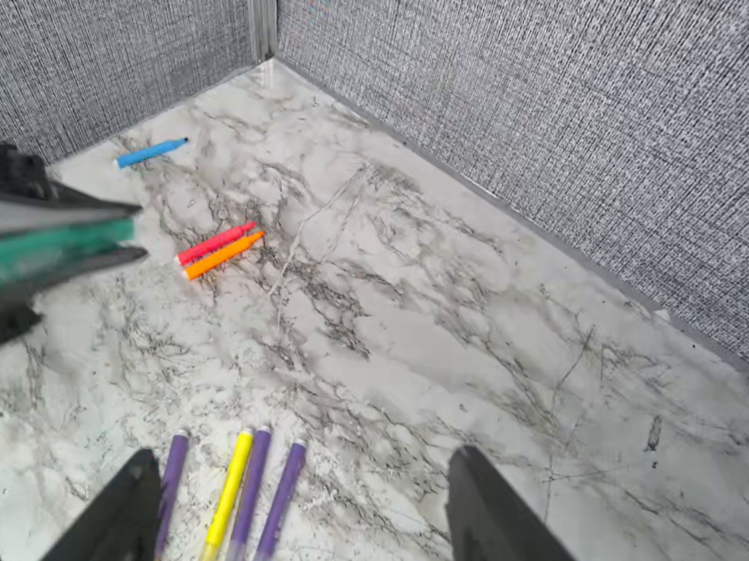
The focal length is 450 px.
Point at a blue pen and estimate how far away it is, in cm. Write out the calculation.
Pixel: (149, 153)
Opposite edges: (118, 163), (187, 139)
Apparent size = √((187 − 118)² + (163 − 139)²) = 73 px
Actual size ≈ 11.5 cm
Distance from the camera = focal length × actual size ÷ apparent size = 450 × 11.5 ÷ 73 = 70.9 cm
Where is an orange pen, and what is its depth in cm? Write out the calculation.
Pixel: (247, 242)
Opposite edges: (186, 275), (264, 235)
Apparent size = √((264 − 186)² + (275 − 235)²) = 88 px
Actual size ≈ 11.6 cm
Distance from the camera = focal length × actual size ÷ apparent size = 450 × 11.6 ÷ 88 = 59.3 cm
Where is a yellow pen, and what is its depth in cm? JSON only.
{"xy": [216, 533], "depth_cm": 41.4}
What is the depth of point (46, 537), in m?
0.418
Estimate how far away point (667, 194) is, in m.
0.552
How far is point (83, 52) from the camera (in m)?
0.731
